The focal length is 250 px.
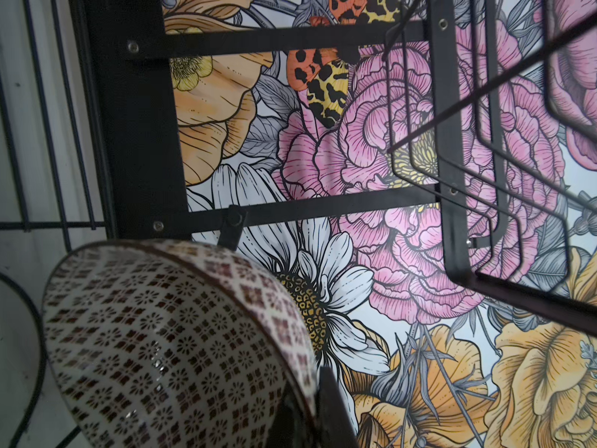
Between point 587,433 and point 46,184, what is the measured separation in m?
0.642

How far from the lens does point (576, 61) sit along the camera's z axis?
302 millimetres

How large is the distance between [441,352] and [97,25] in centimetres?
41.6

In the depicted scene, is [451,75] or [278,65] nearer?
[451,75]

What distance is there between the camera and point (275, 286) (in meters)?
0.090

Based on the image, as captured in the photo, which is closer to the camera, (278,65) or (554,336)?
(278,65)

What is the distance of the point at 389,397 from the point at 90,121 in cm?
37.7

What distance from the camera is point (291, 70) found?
0.284m

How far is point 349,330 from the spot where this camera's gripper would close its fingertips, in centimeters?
22.2

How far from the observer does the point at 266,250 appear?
287 millimetres

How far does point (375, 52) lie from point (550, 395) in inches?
18.84

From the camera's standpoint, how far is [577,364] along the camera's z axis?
0.317 m

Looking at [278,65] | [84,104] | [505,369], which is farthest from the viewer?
[505,369]

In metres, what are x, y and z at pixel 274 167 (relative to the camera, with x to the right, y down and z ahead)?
(-0.027, -0.057, 0.285)

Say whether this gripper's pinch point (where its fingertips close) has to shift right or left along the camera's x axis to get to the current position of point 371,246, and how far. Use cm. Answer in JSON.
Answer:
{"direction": "right", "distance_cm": 8.4}

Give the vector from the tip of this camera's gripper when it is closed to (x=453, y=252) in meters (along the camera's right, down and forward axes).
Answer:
(0.098, -0.037, 0.067)

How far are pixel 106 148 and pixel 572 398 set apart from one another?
0.584 m

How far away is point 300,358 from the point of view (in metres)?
0.073

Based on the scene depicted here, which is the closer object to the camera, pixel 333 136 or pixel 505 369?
pixel 333 136

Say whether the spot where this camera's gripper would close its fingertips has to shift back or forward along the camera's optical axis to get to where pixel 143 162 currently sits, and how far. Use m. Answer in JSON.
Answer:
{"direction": "forward", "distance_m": 0.057}

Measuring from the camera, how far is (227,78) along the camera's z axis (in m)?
0.281

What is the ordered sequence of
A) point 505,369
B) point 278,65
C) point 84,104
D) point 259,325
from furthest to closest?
1. point 505,369
2. point 278,65
3. point 84,104
4. point 259,325

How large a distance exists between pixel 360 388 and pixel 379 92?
0.332 metres

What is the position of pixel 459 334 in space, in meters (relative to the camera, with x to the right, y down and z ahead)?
(0.207, 0.133, 0.304)

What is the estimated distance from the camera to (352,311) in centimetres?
29.4

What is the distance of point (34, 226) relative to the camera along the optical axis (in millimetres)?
120

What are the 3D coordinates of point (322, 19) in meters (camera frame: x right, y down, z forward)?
(0.028, -0.208, 0.284)
